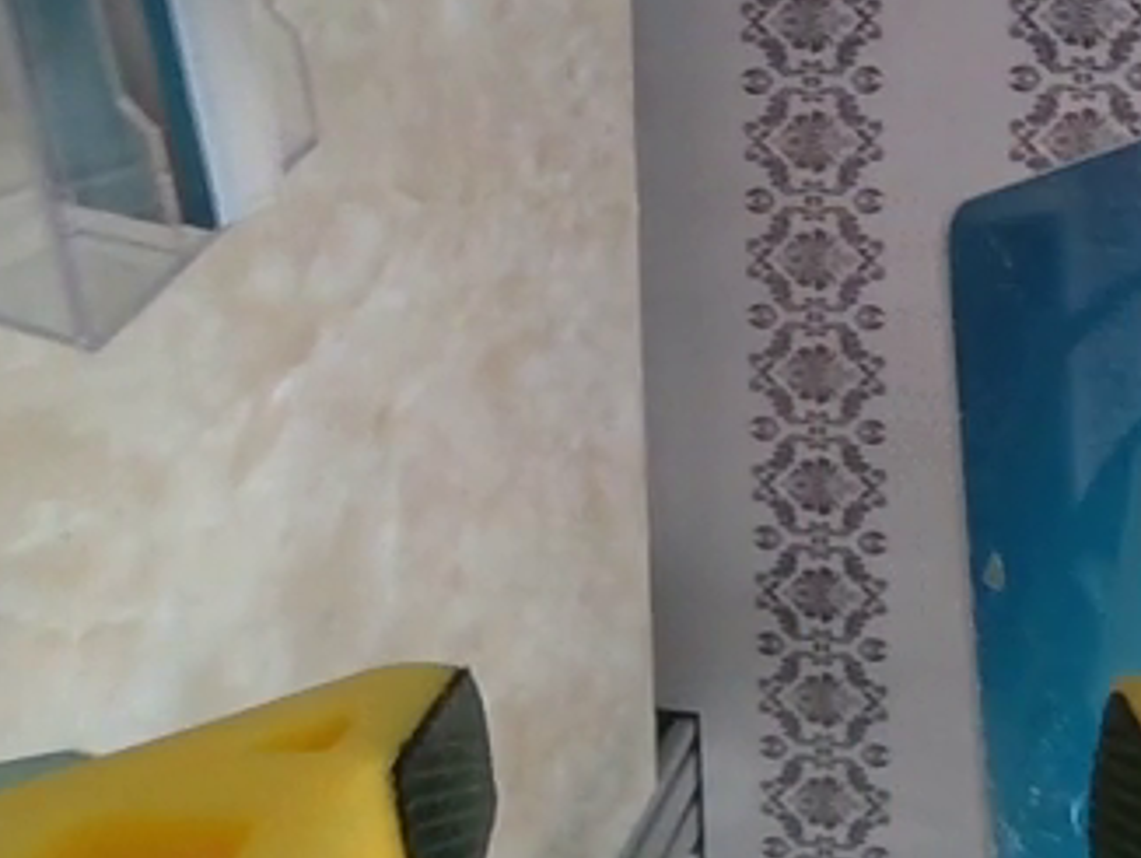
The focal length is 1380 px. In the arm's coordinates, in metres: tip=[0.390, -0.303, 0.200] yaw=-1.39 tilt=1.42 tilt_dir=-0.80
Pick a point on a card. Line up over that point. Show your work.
Card: at (1083, 502)
Where the gripper would land: left of the picture
Gap right in the picture ≈ 0.042 m
Gap up in the picture ≈ 0.014 m
Picture right, in the arm's axes = (cos(yaw), sin(yaw)) = (cos(-1.39), sin(-1.39)) = (0.180, -0.984)
Picture up, in the arm's axes = (-sin(yaw), cos(yaw)) = (0.984, 0.180)
Move = gap right · picture right + gap up · picture up = 0.042 · (0.180, -0.984) + 0.014 · (0.984, 0.180) = (0.021, -0.039) m
Target = tip + move = (0.390, -0.303) + (0.021, -0.039) = (0.411, -0.342) m
Length of the move = √(0.021² + (-0.039)²) = 0.044 m
Lined up before the move (within 0.02 m)? 0.044 ≥ 0.02, so no
